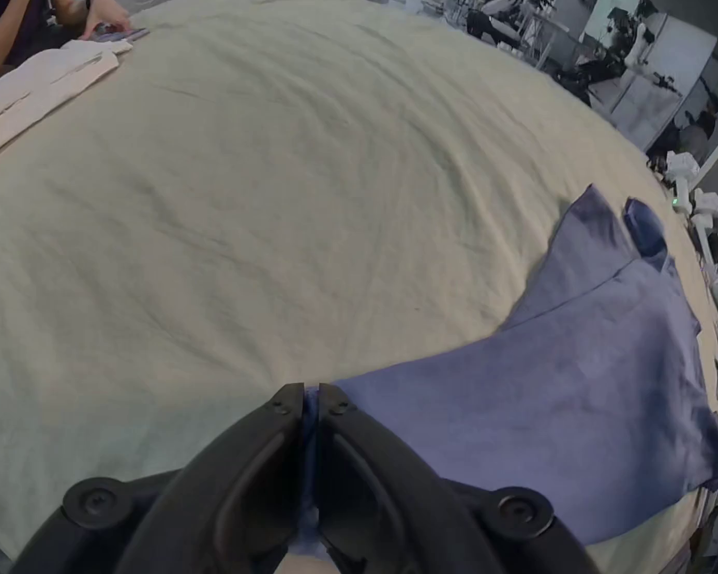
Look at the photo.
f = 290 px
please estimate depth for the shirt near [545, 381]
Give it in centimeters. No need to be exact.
16 cm
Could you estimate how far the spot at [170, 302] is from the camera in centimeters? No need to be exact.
13 cm
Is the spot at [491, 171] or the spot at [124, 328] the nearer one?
the spot at [124, 328]
